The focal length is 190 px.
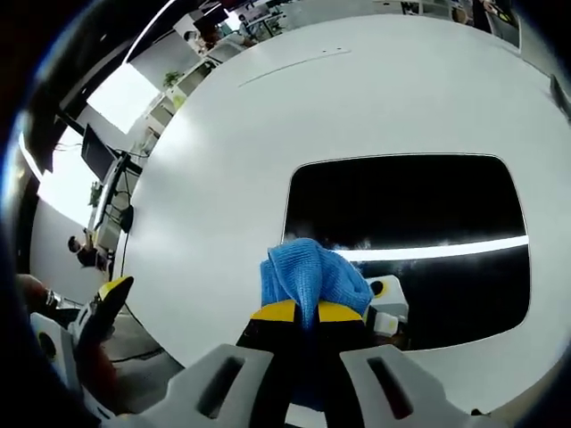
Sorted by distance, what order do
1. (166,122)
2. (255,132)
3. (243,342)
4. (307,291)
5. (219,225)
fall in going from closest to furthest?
(243,342) < (307,291) < (219,225) < (255,132) < (166,122)

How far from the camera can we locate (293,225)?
0.542ft

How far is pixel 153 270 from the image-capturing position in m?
0.250

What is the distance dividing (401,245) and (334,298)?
0.064m

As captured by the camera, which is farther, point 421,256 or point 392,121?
point 392,121

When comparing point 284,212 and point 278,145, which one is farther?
point 278,145

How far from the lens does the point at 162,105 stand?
3.005 m

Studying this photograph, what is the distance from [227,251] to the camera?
19.3 centimetres

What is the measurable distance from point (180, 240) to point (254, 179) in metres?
0.146

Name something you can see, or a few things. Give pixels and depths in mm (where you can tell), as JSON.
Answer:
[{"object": "flat mirror", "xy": [410, 224]}, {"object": "blue cleaning cloth", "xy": [308, 276], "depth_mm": 100}, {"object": "white table", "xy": [267, 124], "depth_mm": 252}]

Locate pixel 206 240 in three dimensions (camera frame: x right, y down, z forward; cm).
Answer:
(-11.0, 2.9, 21.3)

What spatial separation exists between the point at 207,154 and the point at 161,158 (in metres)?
0.290

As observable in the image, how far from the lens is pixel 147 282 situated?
249mm

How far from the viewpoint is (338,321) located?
0.264 ft

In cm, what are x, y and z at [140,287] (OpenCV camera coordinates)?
(-30.6, 13.9, 25.7)

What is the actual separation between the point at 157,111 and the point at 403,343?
5.026m

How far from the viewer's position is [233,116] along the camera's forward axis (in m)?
0.315

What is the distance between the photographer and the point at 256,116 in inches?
10.84
